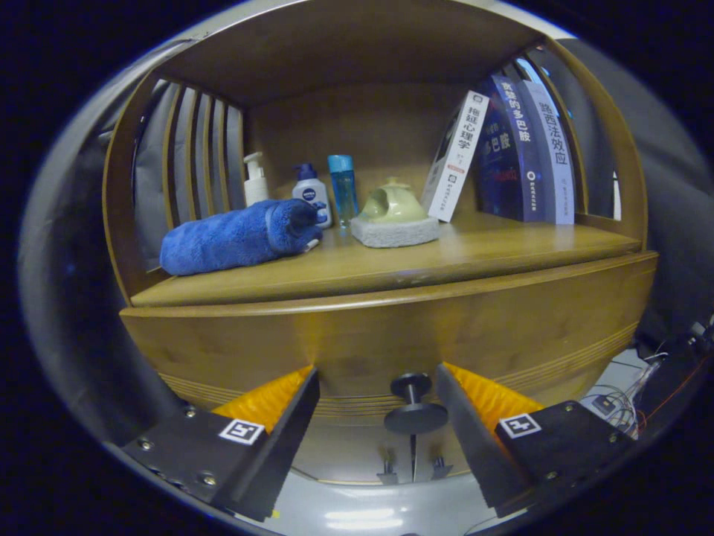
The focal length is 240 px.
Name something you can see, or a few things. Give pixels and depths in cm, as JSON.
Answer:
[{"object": "closed drawer", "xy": [390, 335], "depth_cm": 13.3}]

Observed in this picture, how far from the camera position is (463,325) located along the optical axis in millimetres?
129

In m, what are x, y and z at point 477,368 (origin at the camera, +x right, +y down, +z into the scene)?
(0.081, 0.079, 0.138)

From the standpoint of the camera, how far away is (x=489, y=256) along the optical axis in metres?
0.144

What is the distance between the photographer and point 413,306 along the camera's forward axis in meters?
0.127

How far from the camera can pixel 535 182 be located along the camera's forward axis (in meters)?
0.236

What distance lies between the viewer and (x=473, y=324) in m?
0.128

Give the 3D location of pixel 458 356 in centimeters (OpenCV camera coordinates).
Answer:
(6.3, 6.4, 13.5)

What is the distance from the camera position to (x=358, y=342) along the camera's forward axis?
13.7cm

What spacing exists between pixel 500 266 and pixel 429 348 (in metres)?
0.074

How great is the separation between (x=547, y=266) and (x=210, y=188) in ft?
1.488

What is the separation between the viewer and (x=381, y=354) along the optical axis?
0.138 m

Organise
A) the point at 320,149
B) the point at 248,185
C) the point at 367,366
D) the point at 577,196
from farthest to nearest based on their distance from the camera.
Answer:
1. the point at 320,149
2. the point at 248,185
3. the point at 577,196
4. the point at 367,366

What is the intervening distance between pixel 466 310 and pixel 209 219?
258 mm

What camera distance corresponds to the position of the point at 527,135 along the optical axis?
21.4 cm

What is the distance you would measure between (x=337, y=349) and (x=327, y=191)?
398mm

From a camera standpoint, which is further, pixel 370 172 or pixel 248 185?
pixel 370 172

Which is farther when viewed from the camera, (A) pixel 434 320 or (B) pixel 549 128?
(B) pixel 549 128
